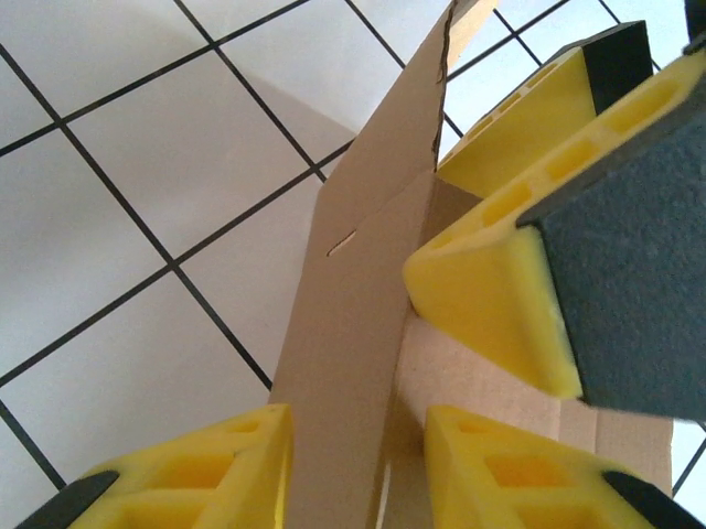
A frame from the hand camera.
When pixel (182, 473) and pixel (290, 303) are compared by distance to the camera, the closer is pixel (182, 473).
When pixel (553, 118) and pixel (223, 287) are compared by camera distance, the farther is pixel (223, 287).
Pixel (651, 397) lies at roughly seven centimetres from the camera.
Given pixel (114, 385) and pixel (637, 337), the farther one from the lens is pixel (114, 385).
